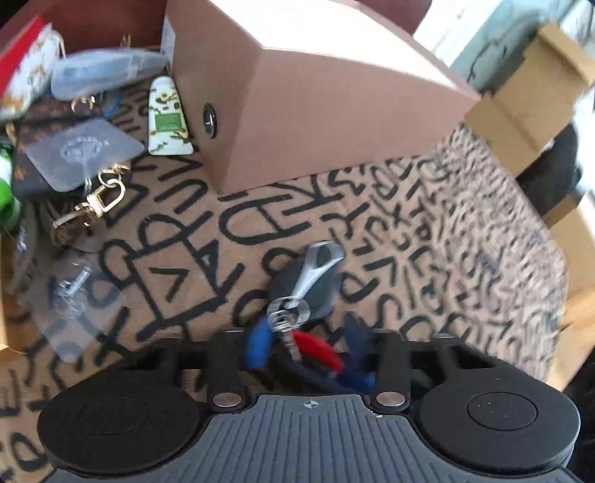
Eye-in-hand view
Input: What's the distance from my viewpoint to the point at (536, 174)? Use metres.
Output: 1.40 metres
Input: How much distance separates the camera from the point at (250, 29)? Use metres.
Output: 0.10 metres
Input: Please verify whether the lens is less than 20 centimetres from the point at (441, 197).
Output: No
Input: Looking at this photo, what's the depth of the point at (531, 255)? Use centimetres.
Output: 36 centimetres
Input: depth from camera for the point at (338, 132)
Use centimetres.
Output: 19 centimetres
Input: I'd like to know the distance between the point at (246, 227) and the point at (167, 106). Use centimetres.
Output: 14 centimetres
